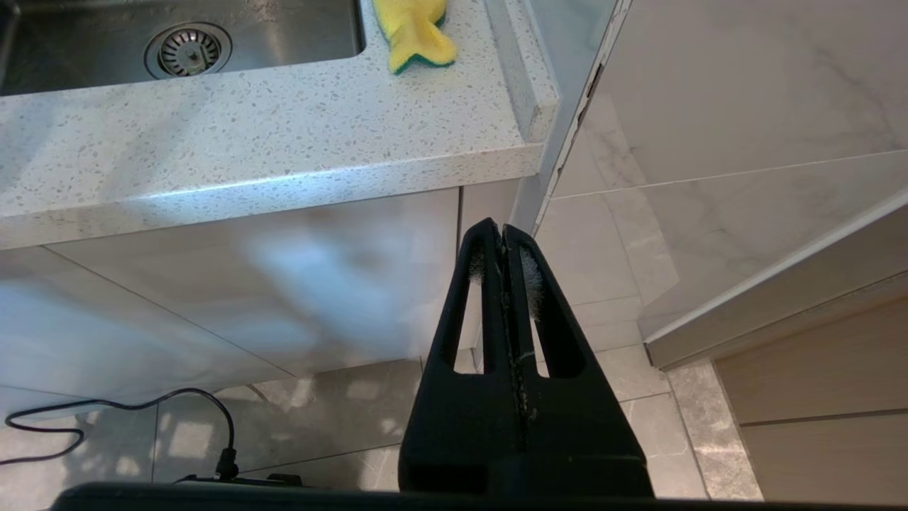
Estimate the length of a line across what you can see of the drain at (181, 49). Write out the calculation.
Physical span ≈ 11.5 cm
Endpoints: (146, 54), (230, 44)
Apparent span = √((230 − 146)² + (54 − 44)²) = 85 px
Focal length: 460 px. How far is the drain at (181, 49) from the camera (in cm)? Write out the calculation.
Distance = focal length × physical span ÷ apparent span = 460 × 11.5 ÷ 85 = 62.2 cm
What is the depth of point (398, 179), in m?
0.336
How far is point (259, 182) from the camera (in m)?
0.311
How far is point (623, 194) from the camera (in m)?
0.402
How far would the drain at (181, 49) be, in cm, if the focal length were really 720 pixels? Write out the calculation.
Distance = focal length × physical span ÷ apparent span = 720 × 11.5 ÷ 85 = 97.4 cm
